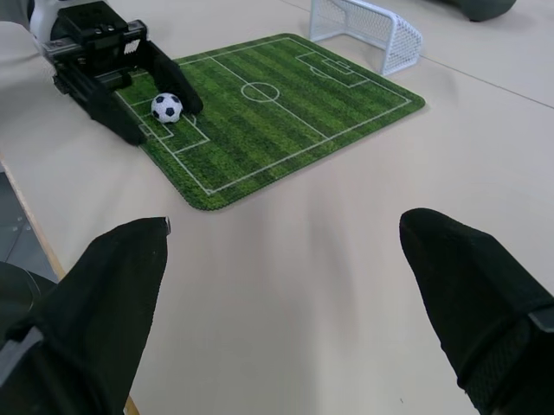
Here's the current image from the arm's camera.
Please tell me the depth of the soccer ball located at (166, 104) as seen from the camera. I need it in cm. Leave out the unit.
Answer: 25
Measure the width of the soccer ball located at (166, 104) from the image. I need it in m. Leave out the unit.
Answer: 0.02
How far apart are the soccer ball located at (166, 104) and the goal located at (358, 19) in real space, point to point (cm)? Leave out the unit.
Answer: 26
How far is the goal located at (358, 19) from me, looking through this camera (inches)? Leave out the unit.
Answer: 15
